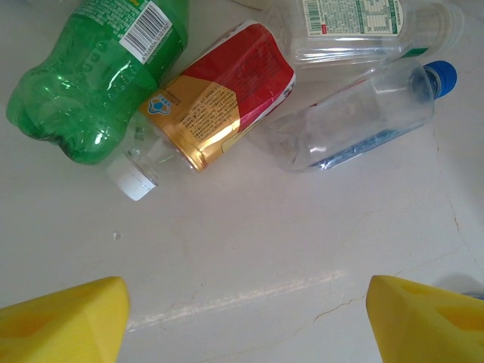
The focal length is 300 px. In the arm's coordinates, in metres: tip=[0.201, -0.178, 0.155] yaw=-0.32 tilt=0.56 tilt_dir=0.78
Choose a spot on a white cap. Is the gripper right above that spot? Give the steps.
White cap: at (134, 180)
Where the gripper would land: (196, 235)
Error right in the image ~ -0.042 m
Error up in the image ~ 0.041 m
Image right, in the arm's axes = (cos(yaw), sin(yaw)) = (cos(-0.32), sin(-0.32)) = (0.949, -0.315)
Image up, in the arm's axes = (-sin(yaw), cos(yaw)) = (0.315, 0.949)
Move = error right * image right + error up * image up = -0.042 * (0.949, -0.315) + 0.041 * (0.315, 0.949) = (-0.027, 0.052) m
New position = tip + move = (0.201, -0.178) + (-0.027, 0.052) = (0.174, -0.126) m
Length of the move = sqrt((-0.027)**2 + 0.052**2) = 0.059 m
Lined up (within 0.02 m)? 0.059 >= 0.02, so no
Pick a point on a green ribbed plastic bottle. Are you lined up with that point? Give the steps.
Green ribbed plastic bottle: at (91, 76)
Where the gripper would land: (196, 235)
Error right in the image ~ -0.063 m
Error up in the image ~ 0.096 m
Image right, in the arm's axes = (cos(yaw), sin(yaw)) = (cos(-0.32), sin(-0.32)) = (0.949, -0.315)
Image up, in the arm's axes = (-sin(yaw), cos(yaw)) = (0.315, 0.949)
Move = error right * image right + error up * image up = -0.063 * (0.949, -0.315) + 0.096 * (0.315, 0.949) = (-0.030, 0.111) m
New position = tip + move = (0.201, -0.178) + (-0.030, 0.111) = (0.171, -0.067) m
Length of the move = sqrt((-0.030)**2 + 0.111**2) = 0.115 m
Lined up (within 0.02 m)? 0.115 >= 0.02, so no
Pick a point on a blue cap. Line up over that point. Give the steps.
Blue cap: at (445, 79)
Where the gripper would land: (196, 235)
Error right in the image ~ 0.195 m
Error up in the image ~ 0.123 m
Image right, in the arm's axes = (cos(yaw), sin(yaw)) = (cos(-0.32), sin(-0.32)) = (0.949, -0.315)
Image up, in the arm's axes = (-sin(yaw), cos(yaw)) = (0.315, 0.949)
Move = error right * image right + error up * image up = 0.195 * (0.949, -0.315) + 0.123 * (0.315, 0.949) = (0.224, 0.055) m
New position = tip + move = (0.201, -0.178) + (0.224, 0.055) = (0.425, -0.123) m
Length of the move = sqrt(0.224**2 + 0.055**2) = 0.231 m
Already lined up (within 0.02 m)? 0.231 >= 0.02, so no
